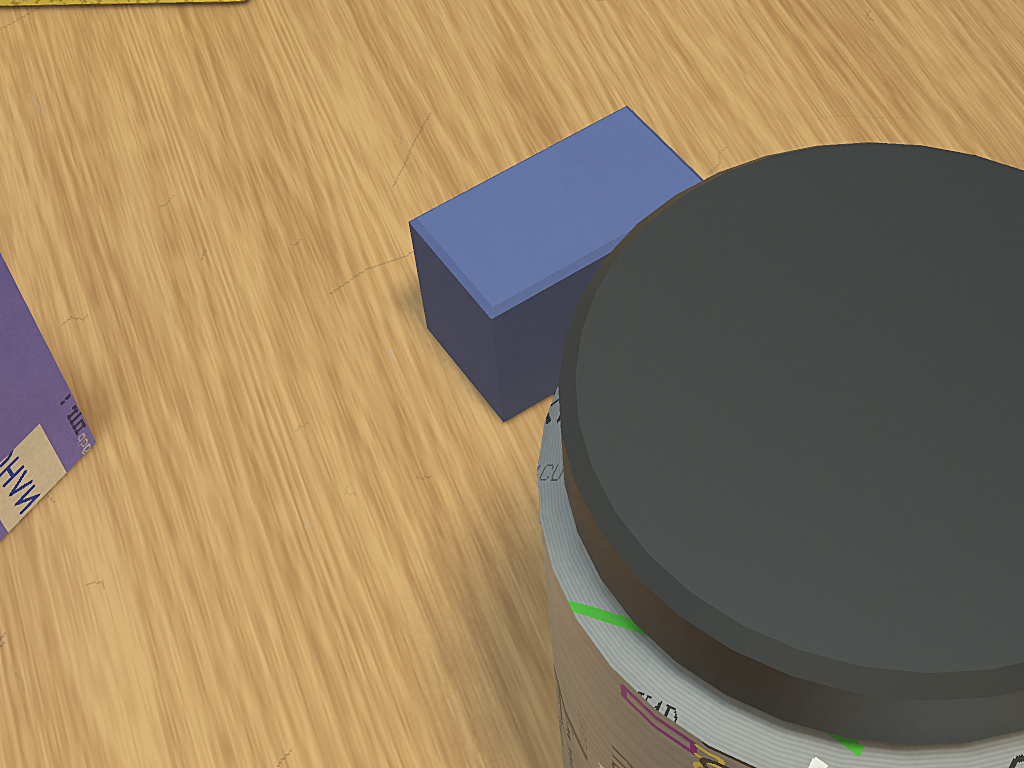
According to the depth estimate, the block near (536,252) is 11.4 in from the camera.
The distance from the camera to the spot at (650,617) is 6.6 in.
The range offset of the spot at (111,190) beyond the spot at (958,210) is 6.6 in.
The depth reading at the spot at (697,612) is 6.3 in.
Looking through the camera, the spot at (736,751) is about 6.7 in away.
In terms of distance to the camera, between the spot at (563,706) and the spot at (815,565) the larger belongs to the spot at (563,706).
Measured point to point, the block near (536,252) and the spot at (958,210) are 4.5 in apart.
